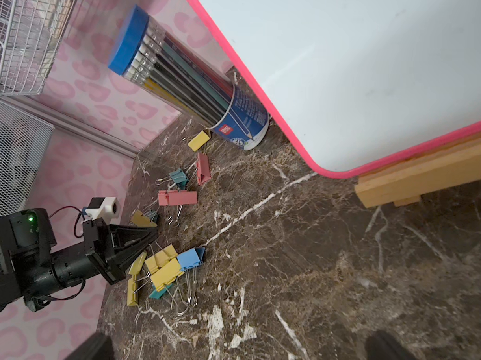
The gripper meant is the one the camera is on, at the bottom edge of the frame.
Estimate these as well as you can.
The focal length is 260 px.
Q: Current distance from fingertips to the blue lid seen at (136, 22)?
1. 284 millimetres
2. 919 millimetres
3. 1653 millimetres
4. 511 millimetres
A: 1
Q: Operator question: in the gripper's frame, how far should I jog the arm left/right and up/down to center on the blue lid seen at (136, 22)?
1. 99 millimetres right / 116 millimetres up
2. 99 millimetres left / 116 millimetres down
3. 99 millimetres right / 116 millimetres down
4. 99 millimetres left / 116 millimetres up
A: 4
